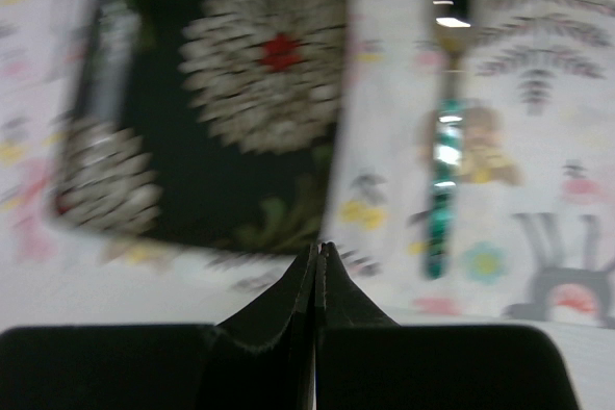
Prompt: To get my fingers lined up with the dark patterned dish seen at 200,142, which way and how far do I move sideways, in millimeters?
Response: Roughly 87 mm to the left for the dark patterned dish seen at 200,142.

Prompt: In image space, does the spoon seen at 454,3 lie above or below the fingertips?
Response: The spoon seen at 454,3 appears above the fingertips in the 2D image.

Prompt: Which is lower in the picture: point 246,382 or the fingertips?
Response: Point 246,382 is lower in the picture.

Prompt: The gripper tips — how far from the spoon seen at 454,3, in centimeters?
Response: Looks like 21.5 cm.

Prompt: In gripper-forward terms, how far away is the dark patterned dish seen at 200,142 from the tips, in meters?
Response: The dark patterned dish seen at 200,142: 0.132 m.

